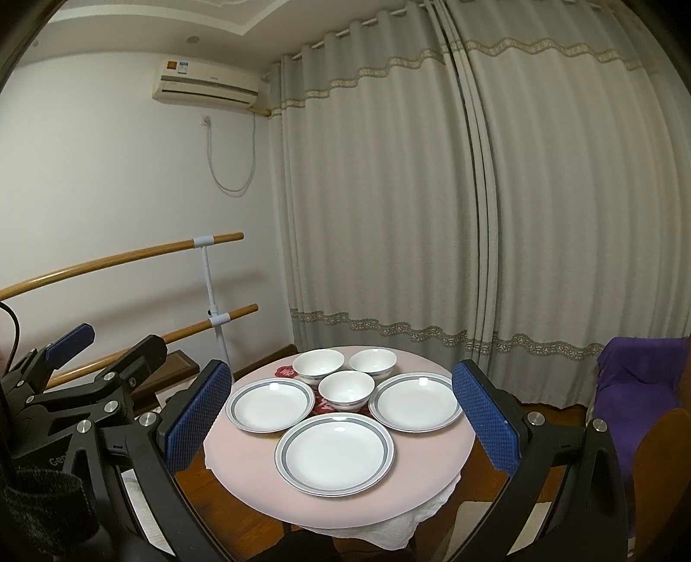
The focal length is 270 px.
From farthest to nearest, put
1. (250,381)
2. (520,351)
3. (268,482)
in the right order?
1. (520,351)
2. (250,381)
3. (268,482)

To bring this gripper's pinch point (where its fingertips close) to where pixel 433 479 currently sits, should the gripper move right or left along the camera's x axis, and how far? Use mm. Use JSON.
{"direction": "right", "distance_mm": 147}

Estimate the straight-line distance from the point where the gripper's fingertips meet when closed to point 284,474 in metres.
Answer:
0.364

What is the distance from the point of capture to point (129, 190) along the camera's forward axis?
105.1cm

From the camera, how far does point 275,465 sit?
0.366 metres

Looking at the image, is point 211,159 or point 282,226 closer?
point 211,159

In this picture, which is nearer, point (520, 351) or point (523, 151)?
point (523, 151)

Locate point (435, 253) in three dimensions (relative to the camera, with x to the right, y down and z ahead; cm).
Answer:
(48.8, -15.4, 128.2)

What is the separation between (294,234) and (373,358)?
4.365 ft

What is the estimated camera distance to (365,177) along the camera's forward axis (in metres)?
1.415

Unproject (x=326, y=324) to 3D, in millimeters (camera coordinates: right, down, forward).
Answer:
(-91, 285, 1876)

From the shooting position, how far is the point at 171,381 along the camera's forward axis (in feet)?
3.675

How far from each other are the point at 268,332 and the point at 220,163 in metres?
1.334

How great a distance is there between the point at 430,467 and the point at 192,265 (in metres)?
1.609

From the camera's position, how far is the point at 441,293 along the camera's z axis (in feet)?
4.311

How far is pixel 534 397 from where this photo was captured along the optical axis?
3.577 feet

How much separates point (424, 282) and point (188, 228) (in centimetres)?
143.1

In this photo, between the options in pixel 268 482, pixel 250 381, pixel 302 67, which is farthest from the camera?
pixel 302 67

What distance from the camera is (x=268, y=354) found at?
2.095 meters

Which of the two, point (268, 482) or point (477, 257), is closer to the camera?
point (268, 482)

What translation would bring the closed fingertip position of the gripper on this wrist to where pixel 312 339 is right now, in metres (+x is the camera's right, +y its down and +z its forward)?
(-0.207, 0.387, 1.856)

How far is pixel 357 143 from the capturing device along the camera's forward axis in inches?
54.80

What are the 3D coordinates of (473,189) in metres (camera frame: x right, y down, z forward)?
(0.629, -0.444, 1.075)

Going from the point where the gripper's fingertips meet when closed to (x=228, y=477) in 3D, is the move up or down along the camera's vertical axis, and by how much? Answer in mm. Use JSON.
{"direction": "down", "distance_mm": 300}

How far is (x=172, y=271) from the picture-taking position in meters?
1.363

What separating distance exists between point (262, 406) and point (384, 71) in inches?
66.52

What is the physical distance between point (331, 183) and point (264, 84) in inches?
43.78
